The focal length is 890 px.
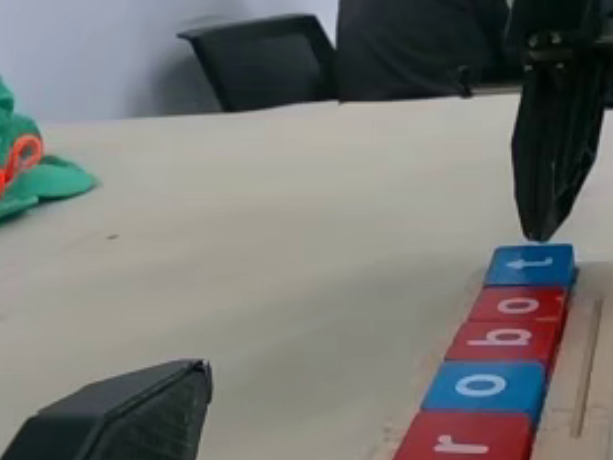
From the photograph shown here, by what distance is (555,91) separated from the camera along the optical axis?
332mm

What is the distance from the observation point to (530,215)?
350 mm

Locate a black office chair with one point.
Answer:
[260, 57]

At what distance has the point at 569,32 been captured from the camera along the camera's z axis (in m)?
0.32

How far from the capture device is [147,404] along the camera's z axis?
8.2 centimetres

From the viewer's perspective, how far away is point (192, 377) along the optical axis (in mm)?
92

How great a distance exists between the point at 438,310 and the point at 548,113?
0.283ft

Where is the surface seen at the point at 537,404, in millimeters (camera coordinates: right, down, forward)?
(61, 46, 226)

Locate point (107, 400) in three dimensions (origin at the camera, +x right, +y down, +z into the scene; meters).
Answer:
(-0.017, 0.015, 0.080)

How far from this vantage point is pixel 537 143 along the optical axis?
1.113ft

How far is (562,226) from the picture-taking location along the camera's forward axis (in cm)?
39.3

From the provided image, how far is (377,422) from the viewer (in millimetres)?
263

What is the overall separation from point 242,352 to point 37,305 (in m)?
0.14
